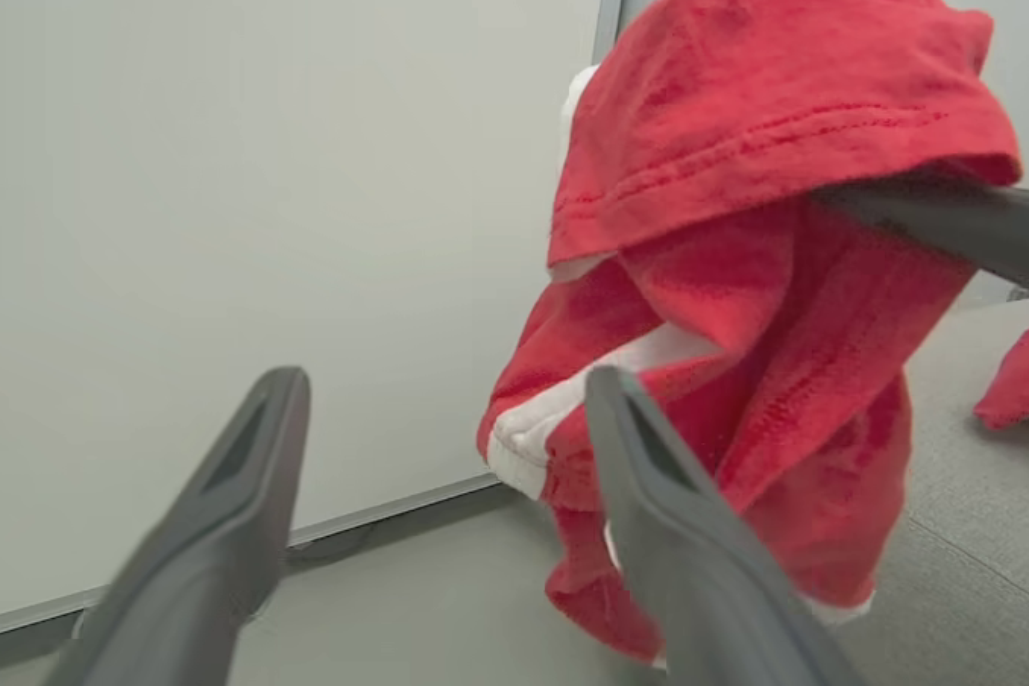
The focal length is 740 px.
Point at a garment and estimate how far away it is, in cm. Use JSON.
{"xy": [785, 84], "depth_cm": 16.6}
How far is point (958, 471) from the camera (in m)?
0.466
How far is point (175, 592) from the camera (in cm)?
7.1
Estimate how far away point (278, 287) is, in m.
0.664
